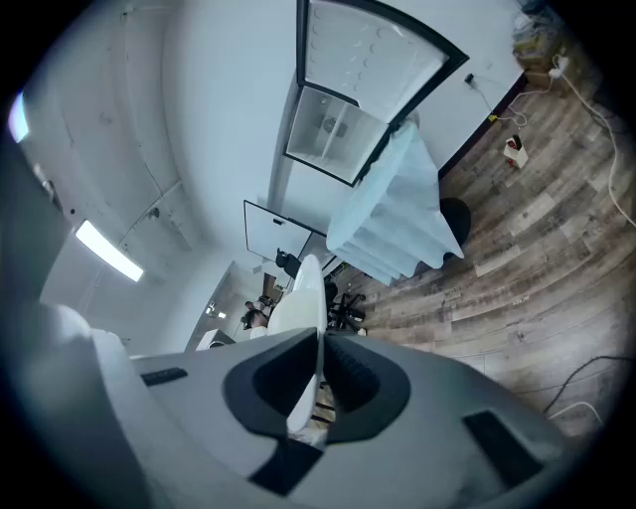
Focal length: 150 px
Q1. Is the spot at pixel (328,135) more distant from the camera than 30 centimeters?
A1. yep

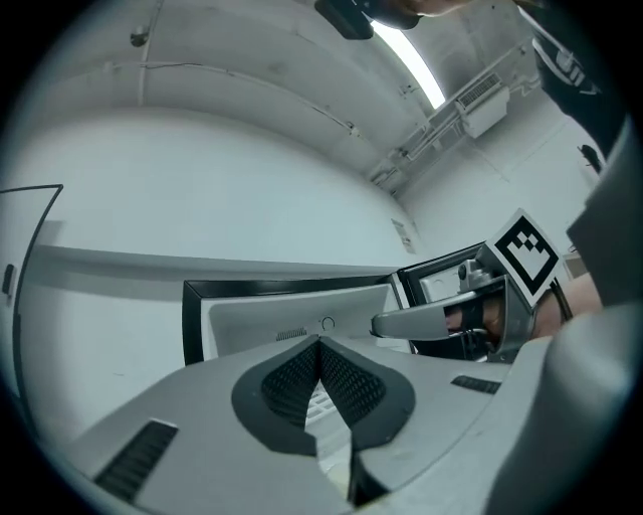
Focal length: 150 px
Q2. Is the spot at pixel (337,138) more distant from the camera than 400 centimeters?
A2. nope

